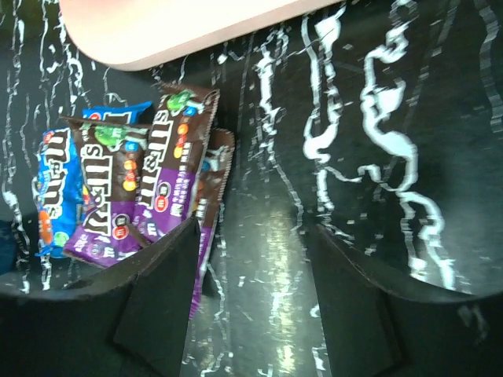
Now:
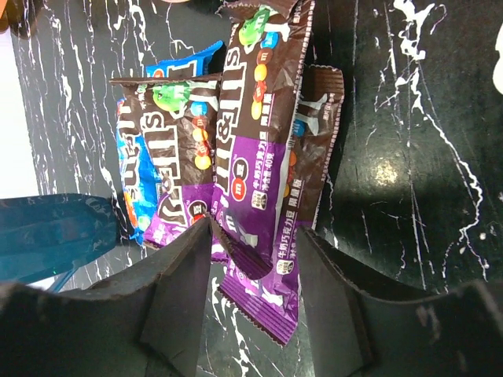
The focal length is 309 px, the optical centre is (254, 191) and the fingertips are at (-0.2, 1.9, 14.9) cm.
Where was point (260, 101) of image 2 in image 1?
[181, 147]
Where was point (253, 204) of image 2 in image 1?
[172, 213]
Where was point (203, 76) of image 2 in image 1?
[137, 124]
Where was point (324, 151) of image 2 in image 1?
[220, 181]
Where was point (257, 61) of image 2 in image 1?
[180, 122]
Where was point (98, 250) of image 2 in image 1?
out of view
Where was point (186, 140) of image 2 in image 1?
[118, 168]
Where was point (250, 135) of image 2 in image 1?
[172, 167]
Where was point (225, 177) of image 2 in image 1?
[149, 196]
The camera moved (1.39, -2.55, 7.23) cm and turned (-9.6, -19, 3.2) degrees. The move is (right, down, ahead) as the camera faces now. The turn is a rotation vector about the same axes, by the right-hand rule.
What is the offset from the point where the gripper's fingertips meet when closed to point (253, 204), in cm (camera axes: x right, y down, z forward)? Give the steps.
Match in image 1: (172, 213)
Lens distortion: small
Without the rotation = (172, 213) rotated by (9.6, 19, -3.2) degrees = (276, 162)
Disparity in y = 162 - 204 = -42 px
Pixels from centre = 162 - 191 = -29 px
Depth = (focal length * move down - pixels from centre * move ahead) / disparity = (309 * (-2.55) - (-29) * 7.23) / (-42) = (-787.95 - (-209.67)) / (-42) = -578.28 / (-42) = 13.8 cm
Right of the camera = (x - centre x) * depth / focal length = (253 - 254) * 13.8 / 309 = 0.0 cm
Down from the camera = (y - centre y) * depth / focal length = (204 - 191) * 13.8 / 309 = 0.6 cm
Offset = (right, down, depth) - fingertips = (0.0, 0.6, 13.8) - (-0.2, 1.9, 14.9) = (0.2, -1.3, -1.1) cm
Between the fingers? maybe
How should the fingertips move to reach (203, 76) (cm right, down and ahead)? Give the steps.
Match in image 1: (137, 124)
Lens distortion: small
Without the rotation = (137, 124) rotated by (9.6, 19, -3.2) degrees = (237, 77)
Disparity in x = 237 - 203 = 34 px
Pixels from centre = 237 - 254 = -17 px
Depth = (focal length * move right - pixels from centre * move ahead) / disparity = (309 * 1.39 - (-17) * 7.23) / 34 = (429.51 - (-122.91)) / 34 = 552.42 / 34 = 16.2 cm
Right of the camera = (x - centre x) * depth / focal length = (203 - 254) * 16.2 / 309 = -2.7 cm
Down from the camera = (y - centre y) * depth / focal length = (76 - 191) * 16.2 / 309 = -6.0 cm
Offset = (right, down, depth) - fingertips = (-2.7, -6.0, 16.2) - (-0.2, 1.9, 14.9) = (-2.5, -7.9, 1.3) cm
Between the fingers? no
